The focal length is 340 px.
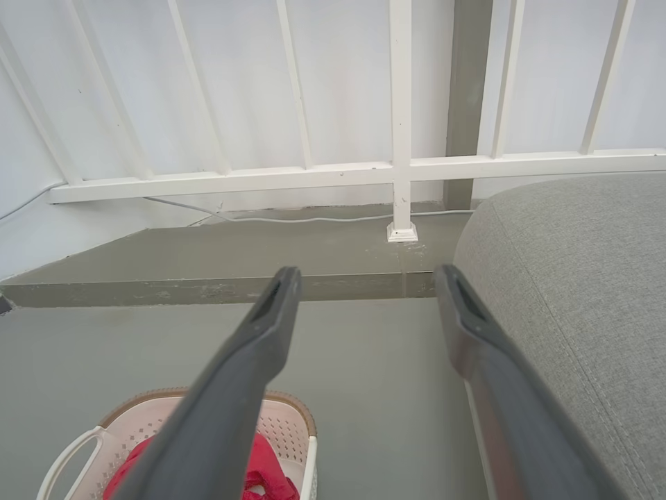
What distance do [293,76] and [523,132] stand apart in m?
0.488

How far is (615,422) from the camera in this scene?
188 millimetres

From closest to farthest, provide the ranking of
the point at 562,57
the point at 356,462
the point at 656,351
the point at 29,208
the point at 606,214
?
the point at 656,351 < the point at 606,214 < the point at 356,462 < the point at 562,57 < the point at 29,208

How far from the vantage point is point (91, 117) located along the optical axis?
825 mm

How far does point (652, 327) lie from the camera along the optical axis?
0.213 meters

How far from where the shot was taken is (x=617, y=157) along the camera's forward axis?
641 millimetres

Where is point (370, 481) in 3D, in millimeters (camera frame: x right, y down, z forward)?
(51, 314, 456)

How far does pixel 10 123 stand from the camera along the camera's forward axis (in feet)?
2.431

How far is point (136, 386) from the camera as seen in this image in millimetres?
642

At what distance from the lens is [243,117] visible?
0.818 meters

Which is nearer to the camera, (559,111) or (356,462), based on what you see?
(356,462)

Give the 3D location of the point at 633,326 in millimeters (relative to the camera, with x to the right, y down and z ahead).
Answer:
(209, 54, 220)

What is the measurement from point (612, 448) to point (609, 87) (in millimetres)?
678

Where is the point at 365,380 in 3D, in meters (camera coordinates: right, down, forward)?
(0.057, 0.224, 0.583)

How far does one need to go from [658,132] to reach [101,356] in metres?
1.240

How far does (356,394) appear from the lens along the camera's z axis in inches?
22.26

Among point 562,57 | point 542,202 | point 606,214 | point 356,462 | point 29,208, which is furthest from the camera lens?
point 29,208

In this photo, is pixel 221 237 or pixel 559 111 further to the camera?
pixel 221 237

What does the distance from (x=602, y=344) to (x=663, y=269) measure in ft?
0.299

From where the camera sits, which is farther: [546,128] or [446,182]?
[446,182]

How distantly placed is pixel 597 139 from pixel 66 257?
4.207 feet

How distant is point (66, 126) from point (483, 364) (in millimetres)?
1017

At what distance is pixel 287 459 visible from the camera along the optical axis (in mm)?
434
